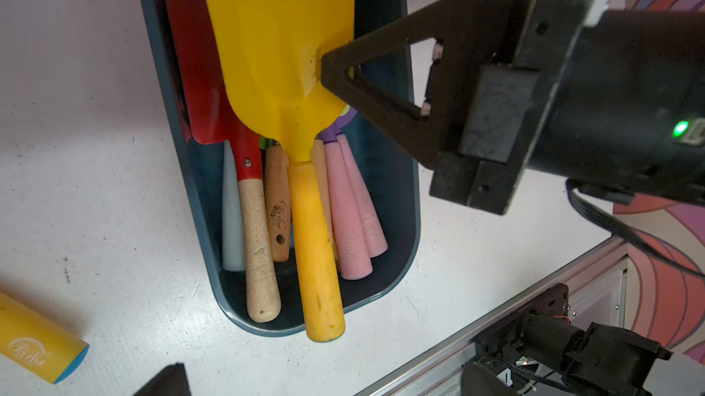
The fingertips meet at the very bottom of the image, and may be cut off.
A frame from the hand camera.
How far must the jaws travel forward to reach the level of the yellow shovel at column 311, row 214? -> 3.4 inches.
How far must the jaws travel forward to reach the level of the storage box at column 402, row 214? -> 6.1 inches.
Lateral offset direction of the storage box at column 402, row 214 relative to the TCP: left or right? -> Right.
